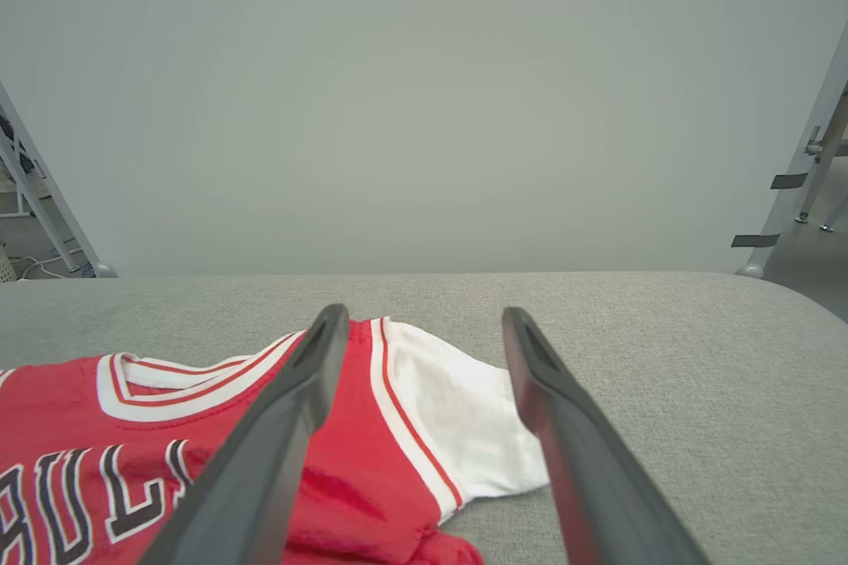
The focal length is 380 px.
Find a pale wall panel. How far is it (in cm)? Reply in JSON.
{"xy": [412, 133], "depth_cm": 54.0}
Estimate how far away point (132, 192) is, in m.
0.659
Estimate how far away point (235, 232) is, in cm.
67.7
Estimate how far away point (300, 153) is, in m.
0.578
